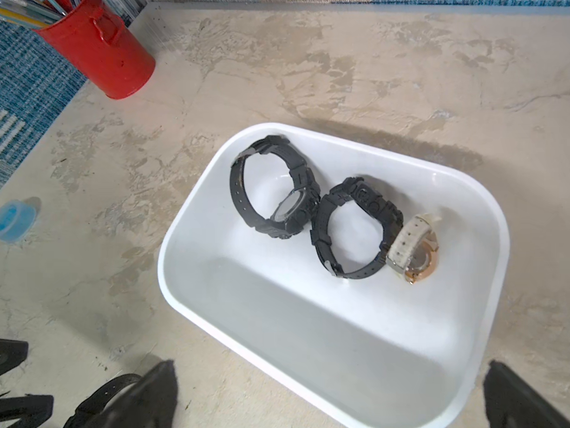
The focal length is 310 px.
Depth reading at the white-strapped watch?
21.5 cm
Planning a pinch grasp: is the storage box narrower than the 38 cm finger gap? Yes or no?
Yes
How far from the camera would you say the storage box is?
19.1 cm
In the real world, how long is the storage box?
25.4 cm
